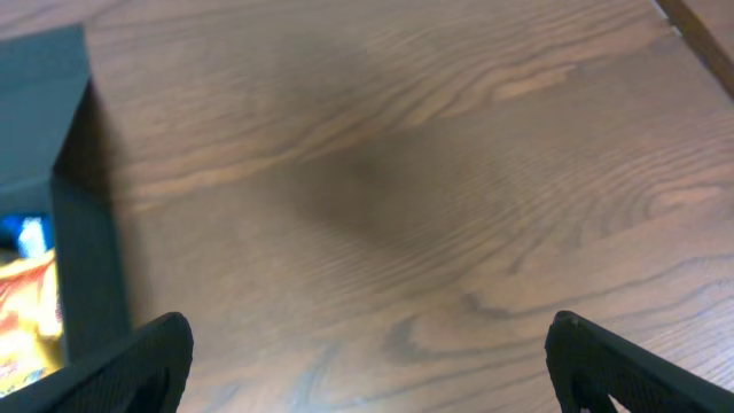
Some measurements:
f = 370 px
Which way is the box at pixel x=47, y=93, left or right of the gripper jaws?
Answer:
left
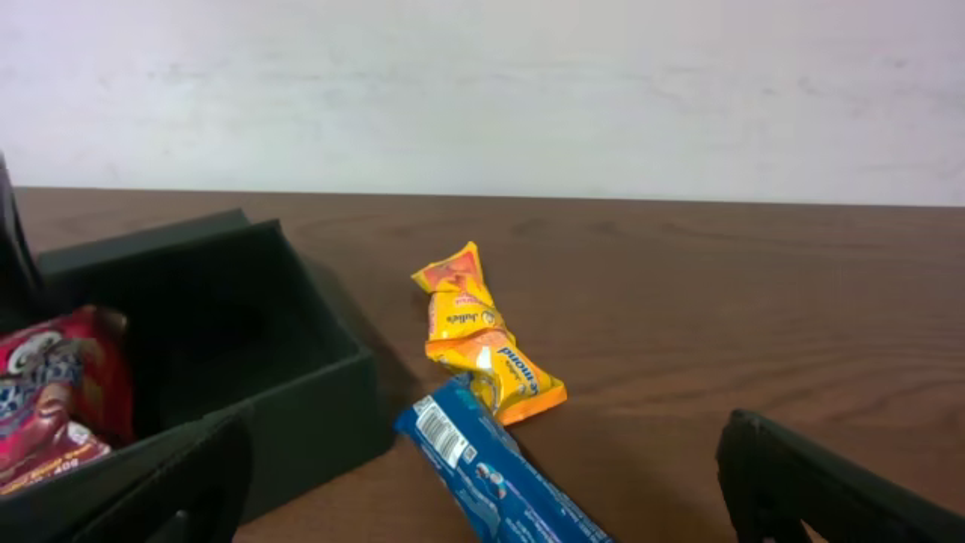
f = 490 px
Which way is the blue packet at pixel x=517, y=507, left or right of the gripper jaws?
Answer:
right
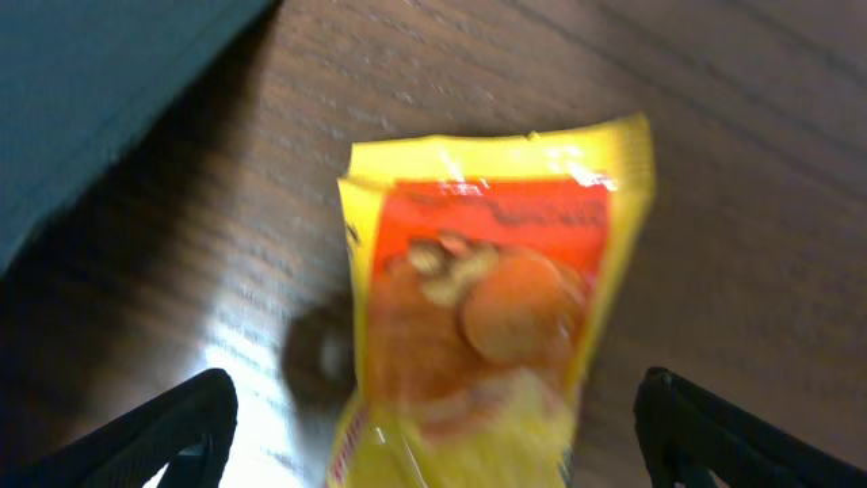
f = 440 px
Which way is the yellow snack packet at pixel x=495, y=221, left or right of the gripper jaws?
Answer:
right
